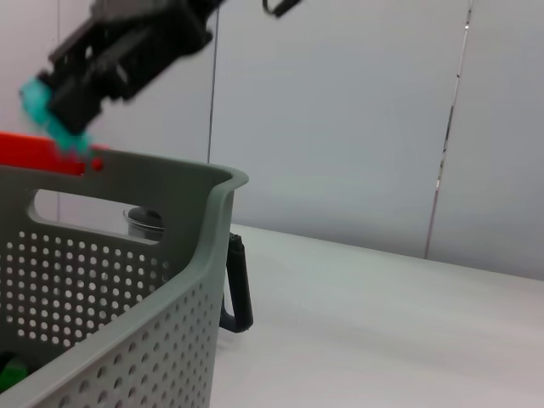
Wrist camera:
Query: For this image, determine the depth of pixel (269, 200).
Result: Estimated at 35.4 in.
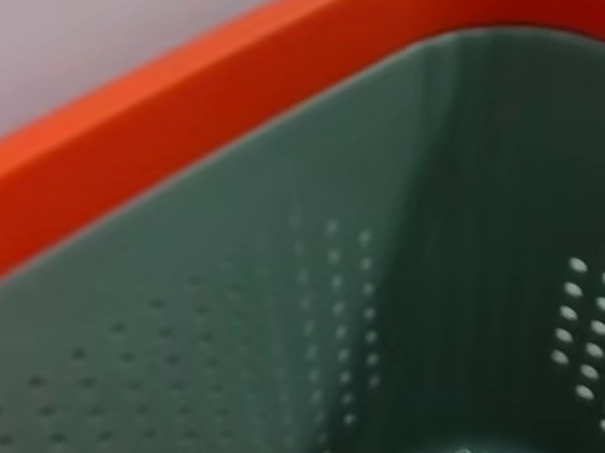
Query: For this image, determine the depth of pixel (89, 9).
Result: Estimated at 9.7 in.
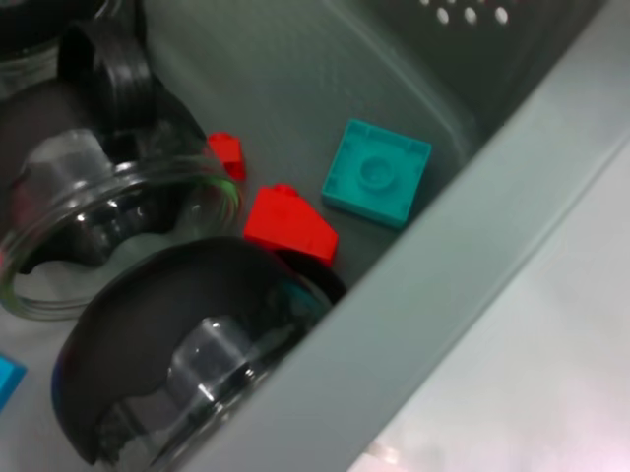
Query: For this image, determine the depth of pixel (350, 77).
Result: Estimated at 9.4 in.
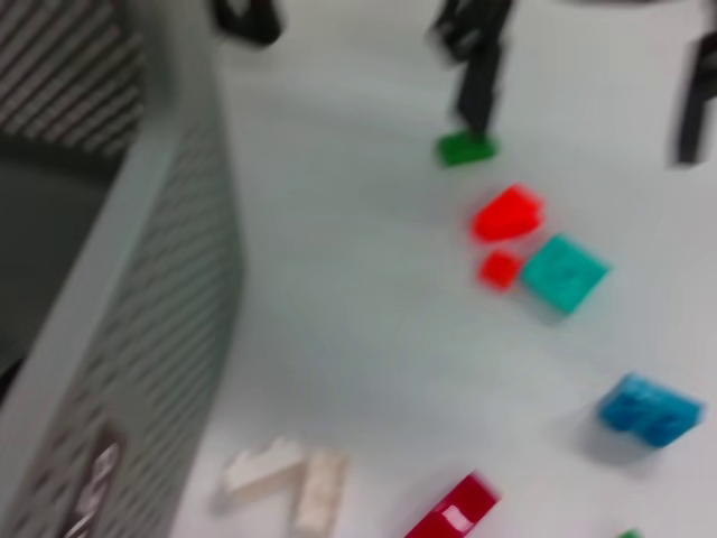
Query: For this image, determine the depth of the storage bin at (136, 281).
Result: Estimated at 7.2 in.
